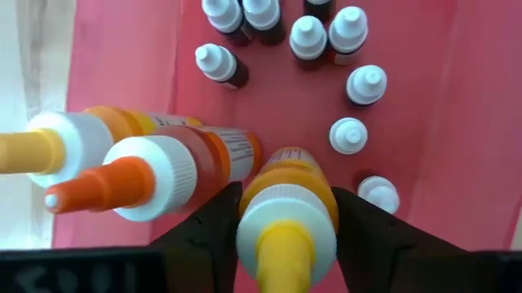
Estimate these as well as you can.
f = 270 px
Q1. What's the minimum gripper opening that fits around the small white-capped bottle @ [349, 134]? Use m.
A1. 0.018m.

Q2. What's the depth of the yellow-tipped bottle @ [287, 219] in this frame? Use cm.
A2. 7.1cm.

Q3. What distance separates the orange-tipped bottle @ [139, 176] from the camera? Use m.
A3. 0.076m.

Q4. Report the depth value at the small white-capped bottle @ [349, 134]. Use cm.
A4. 12.3cm.

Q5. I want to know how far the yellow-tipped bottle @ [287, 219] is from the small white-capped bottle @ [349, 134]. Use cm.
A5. 6.8cm.

